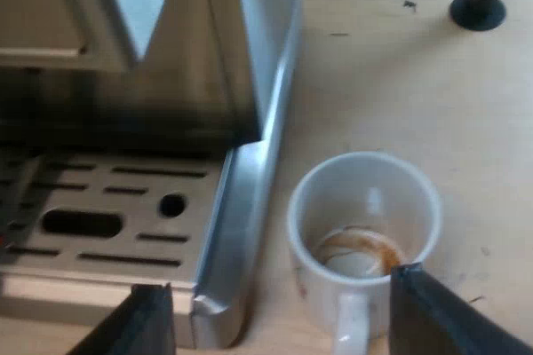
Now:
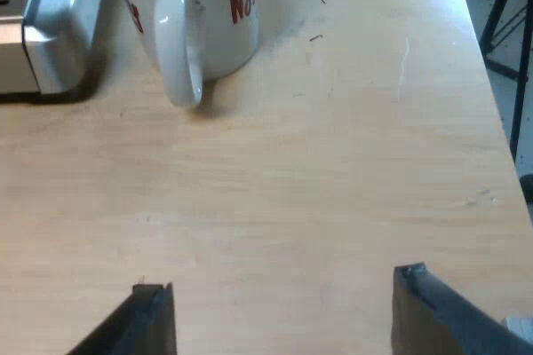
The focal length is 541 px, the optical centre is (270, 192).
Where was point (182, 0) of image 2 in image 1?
[365, 322]
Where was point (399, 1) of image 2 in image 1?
out of view
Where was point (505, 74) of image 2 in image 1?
out of view
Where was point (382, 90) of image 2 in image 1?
out of view
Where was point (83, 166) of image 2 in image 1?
out of view
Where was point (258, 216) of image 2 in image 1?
out of view
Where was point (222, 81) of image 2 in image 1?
[375, 342]
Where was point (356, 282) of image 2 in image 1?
out of view
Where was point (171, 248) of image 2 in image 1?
out of view
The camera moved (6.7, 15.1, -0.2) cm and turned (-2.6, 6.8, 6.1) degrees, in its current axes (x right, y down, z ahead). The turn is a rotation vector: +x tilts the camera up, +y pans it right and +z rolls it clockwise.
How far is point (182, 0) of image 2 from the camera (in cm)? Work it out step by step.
In image 1: (365, 322)
Lens distortion: small
Corrected for the turn = (365, 322) rotated by (2.6, -6.8, -6.1) degrees = (311, 287)
Disparity in y = 287 - 0 = 287 px
Pixels from centre = 287 - 192 = 95 px
Depth = (focal length · move down - pixels from centre · move ahead) / disparity = (541 · 15.1 - 95 · (-0.2)) / 287 = (8169.1 - (-19)) / 287 = 8188.1 / 287 = 28.5 cm
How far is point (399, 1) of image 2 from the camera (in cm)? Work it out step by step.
In image 1: out of view, so can't triangulate
Estimated depth ≈ 39.7 cm
